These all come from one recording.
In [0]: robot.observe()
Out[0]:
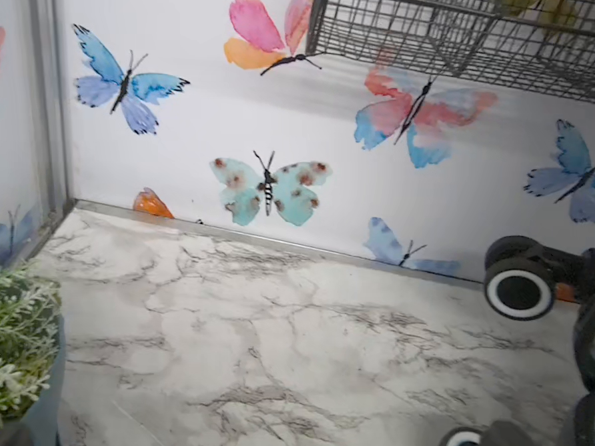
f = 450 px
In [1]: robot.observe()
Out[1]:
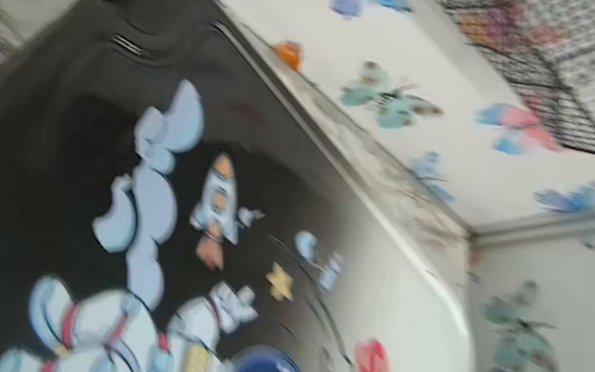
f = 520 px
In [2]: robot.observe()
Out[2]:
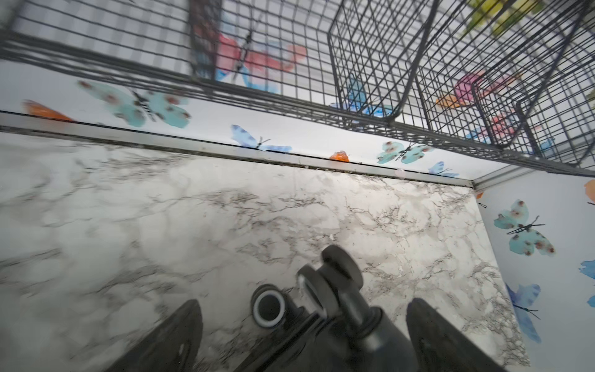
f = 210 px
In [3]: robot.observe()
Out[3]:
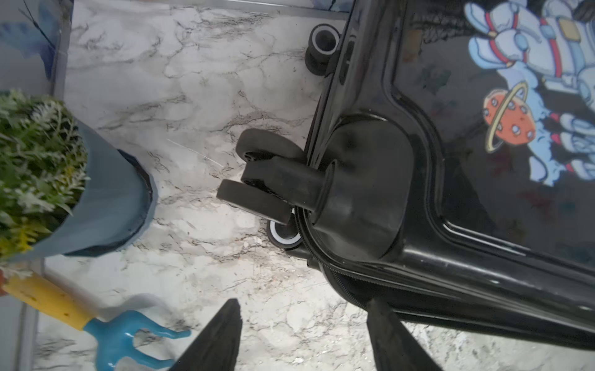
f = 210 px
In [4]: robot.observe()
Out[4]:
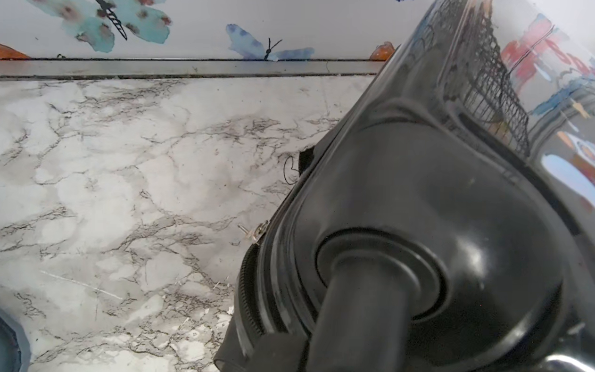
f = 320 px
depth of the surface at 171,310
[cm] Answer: Approximately 37.9 centimetres.
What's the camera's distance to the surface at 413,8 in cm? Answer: Approximately 47.4 centimetres.
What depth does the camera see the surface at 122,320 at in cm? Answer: Approximately 36.7 centimetres.
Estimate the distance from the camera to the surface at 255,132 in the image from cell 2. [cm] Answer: Approximately 38.8 centimetres.
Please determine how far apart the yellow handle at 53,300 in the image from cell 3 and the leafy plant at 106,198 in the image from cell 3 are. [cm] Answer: Approximately 14.8 centimetres.
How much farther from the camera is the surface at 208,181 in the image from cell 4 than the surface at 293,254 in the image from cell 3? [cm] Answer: 14.0 centimetres.
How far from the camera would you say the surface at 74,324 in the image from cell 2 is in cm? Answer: Approximately 26.3 centimetres.
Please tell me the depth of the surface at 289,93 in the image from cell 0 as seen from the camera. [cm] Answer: Approximately 49.0 centimetres.
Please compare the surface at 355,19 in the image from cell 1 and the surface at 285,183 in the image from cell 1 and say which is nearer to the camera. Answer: The surface at 285,183 in the image from cell 1.
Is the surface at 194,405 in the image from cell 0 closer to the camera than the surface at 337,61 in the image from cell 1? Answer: Yes.
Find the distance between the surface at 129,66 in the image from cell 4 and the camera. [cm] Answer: Approximately 46.0 centimetres.
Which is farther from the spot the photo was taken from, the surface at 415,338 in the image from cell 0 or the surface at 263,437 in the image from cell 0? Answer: The surface at 415,338 in the image from cell 0.
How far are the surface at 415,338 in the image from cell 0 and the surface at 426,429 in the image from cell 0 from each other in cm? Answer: Approximately 9.5 centimetres.
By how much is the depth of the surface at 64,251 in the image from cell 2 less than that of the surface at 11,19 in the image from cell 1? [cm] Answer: 15.9 centimetres.
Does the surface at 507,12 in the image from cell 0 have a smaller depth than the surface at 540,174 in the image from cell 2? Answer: Yes.
